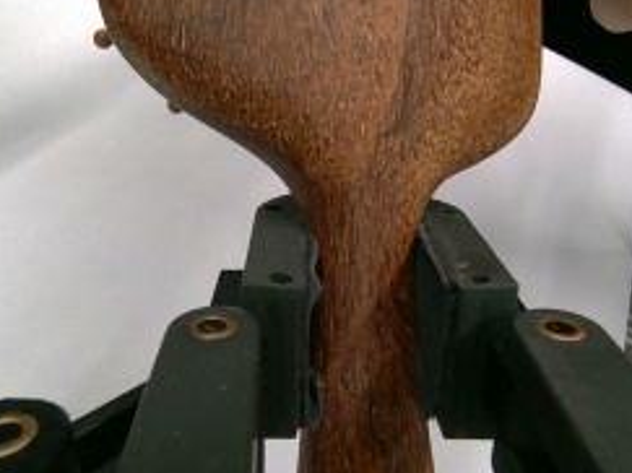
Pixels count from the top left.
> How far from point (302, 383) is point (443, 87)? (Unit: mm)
47 millimeters
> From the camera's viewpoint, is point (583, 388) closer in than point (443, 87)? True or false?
true
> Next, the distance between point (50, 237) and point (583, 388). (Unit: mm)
188 millimeters
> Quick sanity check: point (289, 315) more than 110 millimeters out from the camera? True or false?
false
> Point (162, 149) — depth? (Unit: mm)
246 millimeters
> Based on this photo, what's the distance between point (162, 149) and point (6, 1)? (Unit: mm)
119 millimeters
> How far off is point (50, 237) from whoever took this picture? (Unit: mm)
201 millimeters
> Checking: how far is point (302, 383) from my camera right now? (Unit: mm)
80 millimeters
